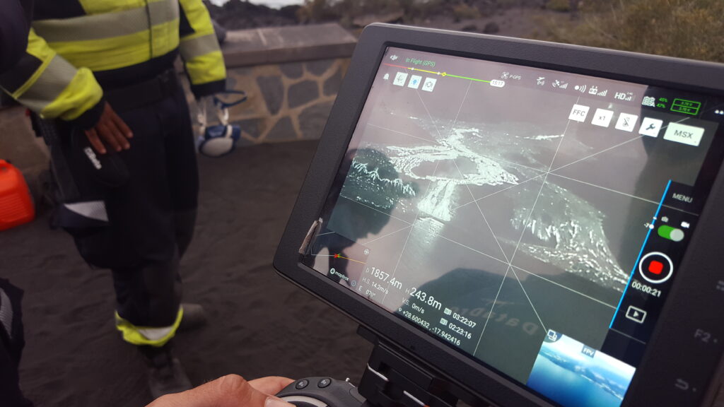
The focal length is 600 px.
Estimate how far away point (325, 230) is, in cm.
102.9
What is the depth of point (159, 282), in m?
1.986
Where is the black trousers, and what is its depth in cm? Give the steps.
Position in the image: (143, 208)
Edges: (138, 326), (147, 104)
Apparent span = √((147 − 138)² + (326 − 104)²) = 222 px
True span ≈ 70.8 cm
Depth = focal length × true span ÷ apparent span = 600 × 70.8 ÷ 222 = 191.4 cm
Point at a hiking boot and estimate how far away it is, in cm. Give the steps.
Position in the image: (164, 372)
Edges: (150, 346), (176, 391)
Apparent span = √((176 − 150)² + (391 − 346)²) = 52 px
True span ≈ 18.9 cm
Depth = focal length × true span ÷ apparent span = 600 × 18.9 ÷ 52 = 218.1 cm
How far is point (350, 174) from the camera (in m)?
1.028
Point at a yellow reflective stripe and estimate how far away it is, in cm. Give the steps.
Position in the image: (119, 49)
Edges: (63, 56), (177, 39)
Apparent span = √((177 − 63)² + (56 − 39)²) = 115 px
True span ≈ 33.5 cm
Depth = focal length × true span ÷ apparent span = 600 × 33.5 ÷ 115 = 174.8 cm
